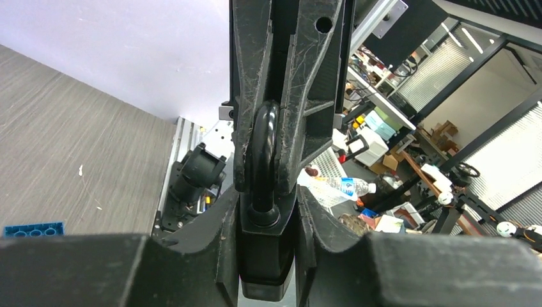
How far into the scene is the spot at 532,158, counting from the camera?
3.16 meters
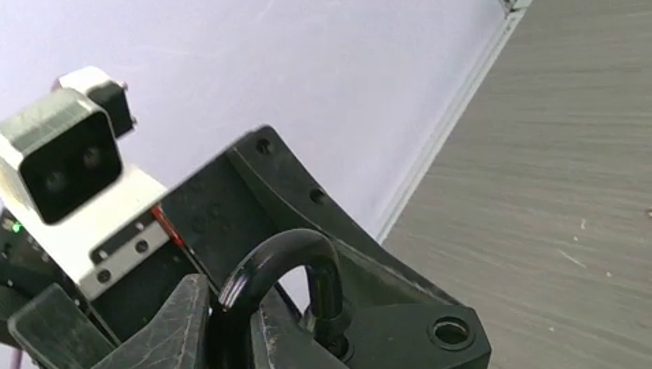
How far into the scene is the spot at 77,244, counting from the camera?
0.23 meters
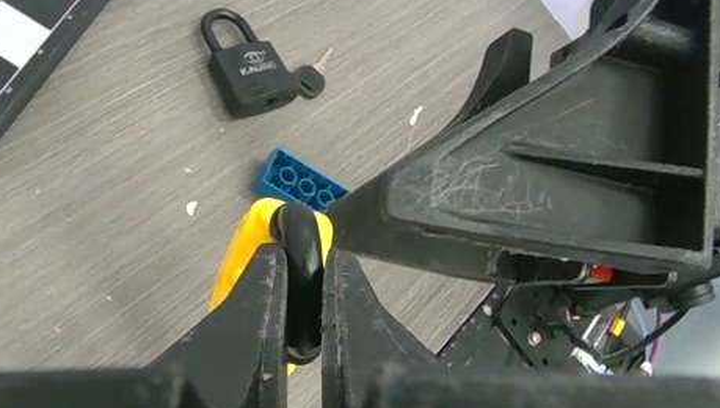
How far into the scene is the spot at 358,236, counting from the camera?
0.23 meters
